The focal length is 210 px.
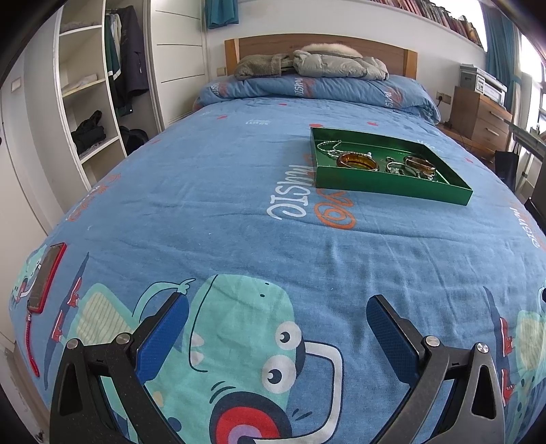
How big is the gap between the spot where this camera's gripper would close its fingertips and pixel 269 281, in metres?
0.063

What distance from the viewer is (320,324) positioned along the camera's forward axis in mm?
161

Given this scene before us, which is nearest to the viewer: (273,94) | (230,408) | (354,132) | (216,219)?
(230,408)

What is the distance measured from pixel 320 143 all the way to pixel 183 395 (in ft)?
1.569

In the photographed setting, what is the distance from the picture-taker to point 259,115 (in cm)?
67.6

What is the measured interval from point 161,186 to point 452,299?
0.459 m

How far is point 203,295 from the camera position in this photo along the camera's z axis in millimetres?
184

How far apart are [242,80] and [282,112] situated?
619 millimetres

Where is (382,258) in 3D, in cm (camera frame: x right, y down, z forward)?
(11.0, 2.6, 20.1)

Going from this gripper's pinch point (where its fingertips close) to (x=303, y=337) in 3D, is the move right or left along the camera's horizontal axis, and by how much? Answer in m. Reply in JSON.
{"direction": "right", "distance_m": 0.021}

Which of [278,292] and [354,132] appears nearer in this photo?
[278,292]

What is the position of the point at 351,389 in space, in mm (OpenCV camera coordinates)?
(57, 120, 121)

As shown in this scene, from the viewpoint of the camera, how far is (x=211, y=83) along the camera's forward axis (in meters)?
1.074

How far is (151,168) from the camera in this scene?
41.6cm

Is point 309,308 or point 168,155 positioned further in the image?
point 168,155

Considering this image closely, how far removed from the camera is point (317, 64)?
0.898 meters

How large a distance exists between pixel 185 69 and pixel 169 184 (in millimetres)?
1481

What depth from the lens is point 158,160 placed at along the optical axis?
1.469 feet

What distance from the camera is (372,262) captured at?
0.199 metres

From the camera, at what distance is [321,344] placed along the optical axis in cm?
14.9

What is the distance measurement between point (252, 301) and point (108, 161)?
1.396m

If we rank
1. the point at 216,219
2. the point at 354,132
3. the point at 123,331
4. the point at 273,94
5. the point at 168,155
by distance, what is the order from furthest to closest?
the point at 273,94, the point at 168,155, the point at 354,132, the point at 216,219, the point at 123,331

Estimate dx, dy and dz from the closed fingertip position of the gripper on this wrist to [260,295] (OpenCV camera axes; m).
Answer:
(-0.015, 0.021, 0.052)

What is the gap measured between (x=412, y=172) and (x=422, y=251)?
0.222m

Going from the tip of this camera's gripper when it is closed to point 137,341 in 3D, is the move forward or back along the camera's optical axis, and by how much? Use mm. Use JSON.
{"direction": "back", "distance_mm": 69}

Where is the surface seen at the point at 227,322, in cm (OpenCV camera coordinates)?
(-4.3, 7.7, 16.6)

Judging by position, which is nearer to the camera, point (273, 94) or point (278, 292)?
point (278, 292)
